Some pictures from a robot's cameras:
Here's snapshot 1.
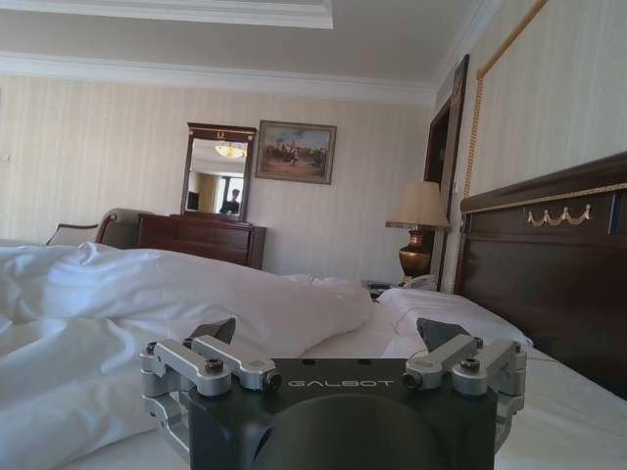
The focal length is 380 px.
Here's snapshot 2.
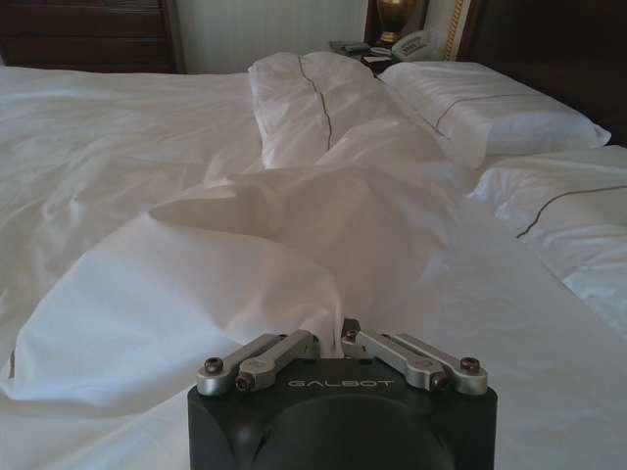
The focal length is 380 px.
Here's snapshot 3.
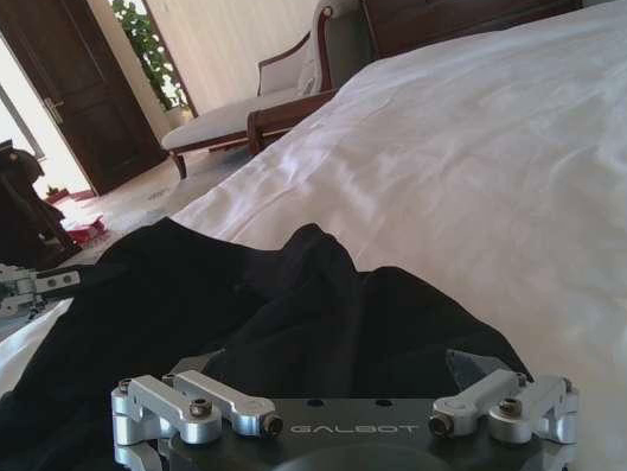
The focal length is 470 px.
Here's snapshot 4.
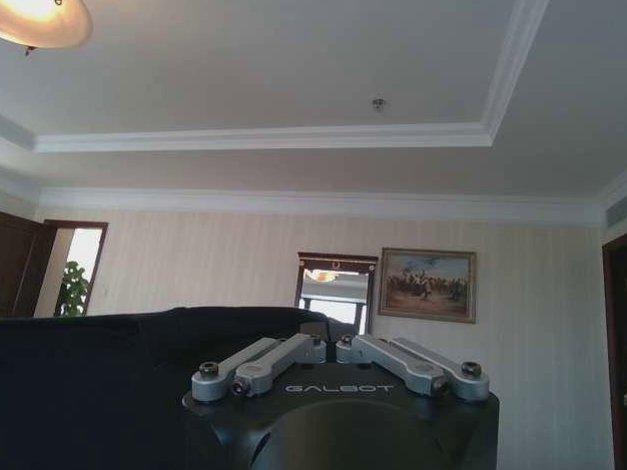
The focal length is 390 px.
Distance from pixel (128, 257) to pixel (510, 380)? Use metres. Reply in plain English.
Roughly 3.84m.
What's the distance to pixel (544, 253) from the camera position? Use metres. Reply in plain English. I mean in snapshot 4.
Close to 3.25m.
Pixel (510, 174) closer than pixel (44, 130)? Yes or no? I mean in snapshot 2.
yes
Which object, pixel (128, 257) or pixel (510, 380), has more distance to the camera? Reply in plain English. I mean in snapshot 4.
Pixel (128, 257) is the more distant one.
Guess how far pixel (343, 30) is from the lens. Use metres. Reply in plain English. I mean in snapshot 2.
About 3.27m from the camera.
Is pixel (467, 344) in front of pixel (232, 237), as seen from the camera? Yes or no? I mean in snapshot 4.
yes
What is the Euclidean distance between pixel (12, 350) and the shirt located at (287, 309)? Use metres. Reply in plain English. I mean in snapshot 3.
The distance is about 0.43m.
